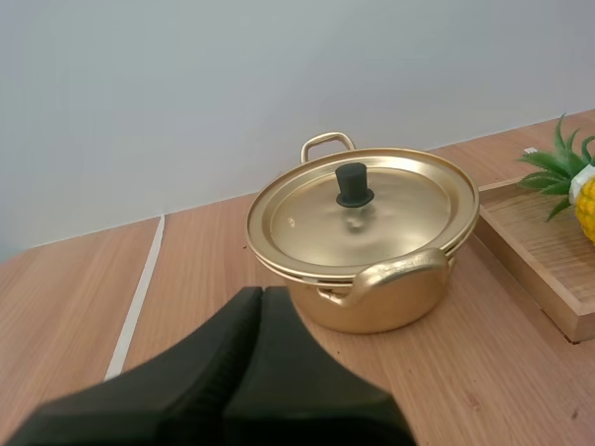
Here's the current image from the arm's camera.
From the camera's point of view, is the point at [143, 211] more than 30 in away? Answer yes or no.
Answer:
No
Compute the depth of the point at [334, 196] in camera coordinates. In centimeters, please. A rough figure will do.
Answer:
Approximately 30 cm.
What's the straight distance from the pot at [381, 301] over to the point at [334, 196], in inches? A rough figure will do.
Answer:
I get 4 in.
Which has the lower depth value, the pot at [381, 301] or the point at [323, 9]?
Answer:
The pot at [381, 301] is the nearer one.
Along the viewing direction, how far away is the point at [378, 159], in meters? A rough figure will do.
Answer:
The point at [378, 159] sits about 0.34 m away.
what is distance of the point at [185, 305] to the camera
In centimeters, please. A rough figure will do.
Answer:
The camera is 35 cm from the point at [185, 305].
